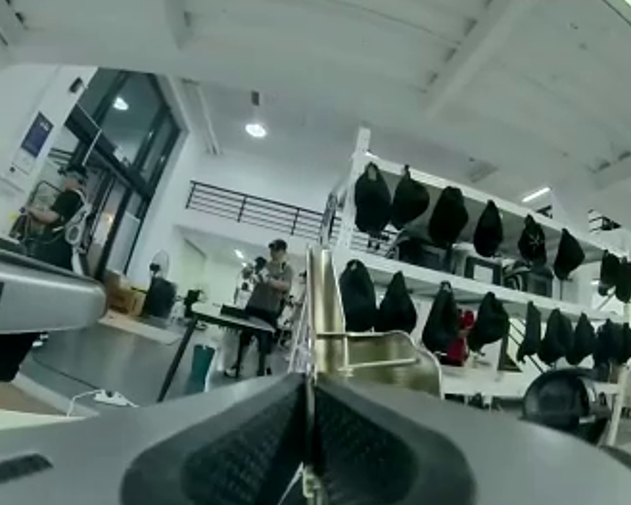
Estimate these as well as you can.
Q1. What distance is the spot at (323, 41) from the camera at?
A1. 1.71 m.

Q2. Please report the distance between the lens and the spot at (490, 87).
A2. 1.71 m.

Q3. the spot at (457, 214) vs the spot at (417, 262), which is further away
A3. The spot at (417, 262).

